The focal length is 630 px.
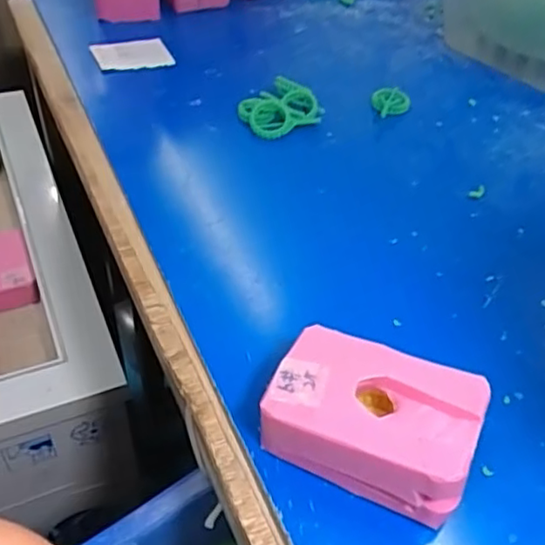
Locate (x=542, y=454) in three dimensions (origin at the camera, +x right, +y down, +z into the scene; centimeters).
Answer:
(10.1, 6.8, 23.3)

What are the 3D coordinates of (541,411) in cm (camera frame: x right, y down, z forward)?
(10.7, 5.5, 24.8)

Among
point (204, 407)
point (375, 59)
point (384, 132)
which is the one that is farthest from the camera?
point (375, 59)

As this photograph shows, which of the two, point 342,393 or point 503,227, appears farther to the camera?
point 503,227

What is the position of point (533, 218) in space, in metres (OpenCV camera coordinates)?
(0.140, -0.029, 0.336)

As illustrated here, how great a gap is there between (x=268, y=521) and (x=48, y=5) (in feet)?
1.48

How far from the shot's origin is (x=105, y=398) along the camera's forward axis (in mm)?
430

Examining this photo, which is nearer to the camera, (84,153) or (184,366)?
(184,366)

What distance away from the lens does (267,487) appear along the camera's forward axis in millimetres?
217

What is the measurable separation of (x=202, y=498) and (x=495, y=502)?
12.8 centimetres

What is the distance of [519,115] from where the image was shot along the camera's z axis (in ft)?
1.36

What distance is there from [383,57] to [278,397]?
327 mm

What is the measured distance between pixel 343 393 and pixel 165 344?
8.5 cm

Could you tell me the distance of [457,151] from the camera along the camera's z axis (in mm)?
377

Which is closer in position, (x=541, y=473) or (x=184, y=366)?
(x=541, y=473)

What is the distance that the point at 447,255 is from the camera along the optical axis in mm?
310

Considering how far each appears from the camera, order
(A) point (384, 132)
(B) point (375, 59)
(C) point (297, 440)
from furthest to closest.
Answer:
(B) point (375, 59), (A) point (384, 132), (C) point (297, 440)

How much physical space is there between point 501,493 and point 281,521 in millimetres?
80

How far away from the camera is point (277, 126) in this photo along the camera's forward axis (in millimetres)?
372

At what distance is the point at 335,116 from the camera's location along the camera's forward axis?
390 millimetres

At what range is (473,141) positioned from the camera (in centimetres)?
38.6

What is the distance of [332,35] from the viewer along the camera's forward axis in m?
0.48

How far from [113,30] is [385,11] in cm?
22.0
